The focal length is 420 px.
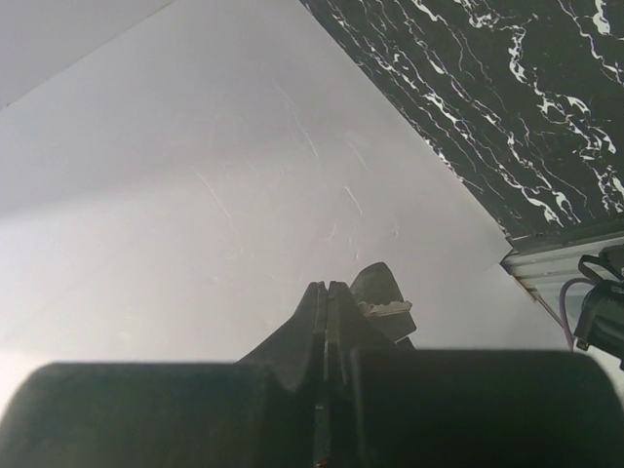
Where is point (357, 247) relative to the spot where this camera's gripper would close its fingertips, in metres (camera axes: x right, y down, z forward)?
(0.080, 0.004, 0.591)

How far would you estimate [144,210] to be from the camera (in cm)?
70.3

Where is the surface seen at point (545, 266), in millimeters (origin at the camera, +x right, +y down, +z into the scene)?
(384, 54, 671)

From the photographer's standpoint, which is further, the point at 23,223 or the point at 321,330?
the point at 23,223

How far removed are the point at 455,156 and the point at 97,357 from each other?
640 millimetres

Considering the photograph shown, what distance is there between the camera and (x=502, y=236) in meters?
0.712

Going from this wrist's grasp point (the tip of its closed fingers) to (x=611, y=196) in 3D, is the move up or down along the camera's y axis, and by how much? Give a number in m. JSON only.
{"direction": "up", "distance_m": 0.063}

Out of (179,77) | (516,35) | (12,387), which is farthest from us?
(179,77)

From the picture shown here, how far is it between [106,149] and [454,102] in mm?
553

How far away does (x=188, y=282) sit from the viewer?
27.32 inches

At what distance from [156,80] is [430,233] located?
0.548 meters

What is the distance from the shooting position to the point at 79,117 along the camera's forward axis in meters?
0.714

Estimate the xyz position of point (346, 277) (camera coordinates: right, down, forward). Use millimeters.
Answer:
(60, 75, 725)

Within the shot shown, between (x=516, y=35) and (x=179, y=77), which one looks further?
(x=179, y=77)

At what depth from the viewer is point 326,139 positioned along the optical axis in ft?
2.490

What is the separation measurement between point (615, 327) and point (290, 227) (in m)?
0.482

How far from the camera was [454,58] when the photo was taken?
527 millimetres

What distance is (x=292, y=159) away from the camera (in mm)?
746

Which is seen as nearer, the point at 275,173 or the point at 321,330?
the point at 321,330

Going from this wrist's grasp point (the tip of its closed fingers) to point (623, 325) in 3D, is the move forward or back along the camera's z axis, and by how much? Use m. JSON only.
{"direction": "forward", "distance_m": 0.251}

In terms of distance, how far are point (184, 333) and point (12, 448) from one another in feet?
2.263

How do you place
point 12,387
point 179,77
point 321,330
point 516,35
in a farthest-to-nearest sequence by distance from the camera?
1. point 179,77
2. point 12,387
3. point 516,35
4. point 321,330

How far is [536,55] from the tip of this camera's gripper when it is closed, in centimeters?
42.1

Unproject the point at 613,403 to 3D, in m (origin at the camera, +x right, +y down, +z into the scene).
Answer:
(0.023, 0.013, 0.031)

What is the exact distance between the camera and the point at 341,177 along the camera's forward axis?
2.467 ft

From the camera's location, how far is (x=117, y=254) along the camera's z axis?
68.7 centimetres

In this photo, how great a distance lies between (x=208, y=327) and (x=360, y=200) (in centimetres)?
33.4
